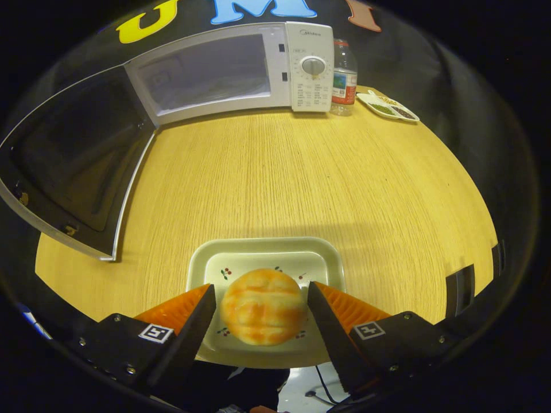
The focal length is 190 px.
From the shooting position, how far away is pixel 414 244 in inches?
7.48

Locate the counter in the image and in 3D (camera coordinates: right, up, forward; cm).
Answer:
(291, 171), at (2.3, 5.6, 26.0)

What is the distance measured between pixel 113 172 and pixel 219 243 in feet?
0.752

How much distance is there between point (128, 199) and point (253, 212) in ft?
0.771

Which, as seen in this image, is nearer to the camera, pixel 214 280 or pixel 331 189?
pixel 214 280

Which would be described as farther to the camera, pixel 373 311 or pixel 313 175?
pixel 313 175

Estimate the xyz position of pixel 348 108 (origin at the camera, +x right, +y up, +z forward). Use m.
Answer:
(0.156, 0.237, 0.323)

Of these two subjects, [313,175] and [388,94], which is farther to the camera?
[388,94]

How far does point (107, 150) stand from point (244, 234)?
275 millimetres

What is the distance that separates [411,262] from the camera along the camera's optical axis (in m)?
0.178

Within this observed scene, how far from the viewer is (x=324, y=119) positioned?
1.084 feet

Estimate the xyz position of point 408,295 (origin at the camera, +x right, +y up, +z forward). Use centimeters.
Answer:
(16.3, -11.7, 15.7)

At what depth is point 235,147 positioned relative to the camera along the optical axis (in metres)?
0.297

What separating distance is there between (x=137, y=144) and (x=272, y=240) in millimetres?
340

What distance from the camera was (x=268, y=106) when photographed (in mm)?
342

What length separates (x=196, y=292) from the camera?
0.396 ft

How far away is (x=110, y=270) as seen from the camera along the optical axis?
19.1cm

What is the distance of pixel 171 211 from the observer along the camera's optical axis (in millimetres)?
239

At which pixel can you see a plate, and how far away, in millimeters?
[265,255], 196 millimeters
